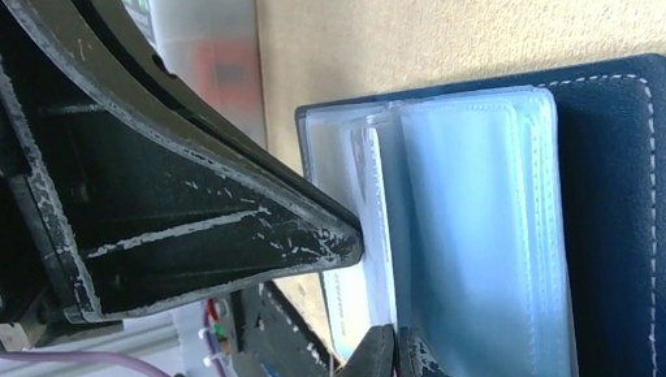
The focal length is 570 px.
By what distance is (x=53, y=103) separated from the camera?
0.493 ft

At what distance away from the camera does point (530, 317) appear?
109mm

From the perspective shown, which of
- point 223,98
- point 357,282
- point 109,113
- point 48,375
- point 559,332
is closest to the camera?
point 559,332

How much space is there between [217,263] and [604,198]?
0.120 m

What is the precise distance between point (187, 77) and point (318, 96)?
6.8 cm

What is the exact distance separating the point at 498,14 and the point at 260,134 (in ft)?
0.570

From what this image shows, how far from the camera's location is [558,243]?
0.325 feet

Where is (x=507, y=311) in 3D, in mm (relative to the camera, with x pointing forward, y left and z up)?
(114, -37, -26)

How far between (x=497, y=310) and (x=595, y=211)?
3.1 centimetres

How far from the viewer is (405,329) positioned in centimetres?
13.1

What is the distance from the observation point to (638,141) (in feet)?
0.295

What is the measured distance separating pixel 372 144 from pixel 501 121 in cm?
5.0

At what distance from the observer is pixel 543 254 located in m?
0.103

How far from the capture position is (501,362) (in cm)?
11.8

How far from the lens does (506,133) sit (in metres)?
0.109

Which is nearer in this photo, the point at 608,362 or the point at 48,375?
the point at 608,362

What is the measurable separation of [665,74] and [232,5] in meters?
0.201

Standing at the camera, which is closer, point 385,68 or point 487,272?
point 487,272

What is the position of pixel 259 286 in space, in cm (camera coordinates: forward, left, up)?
(35.2, 4.4, -6.1)

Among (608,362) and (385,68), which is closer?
(608,362)

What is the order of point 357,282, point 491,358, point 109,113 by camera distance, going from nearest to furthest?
point 491,358 → point 109,113 → point 357,282

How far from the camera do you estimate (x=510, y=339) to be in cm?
11.5

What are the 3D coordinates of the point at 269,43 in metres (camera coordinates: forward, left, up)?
(0.252, 0.026, 0.061)
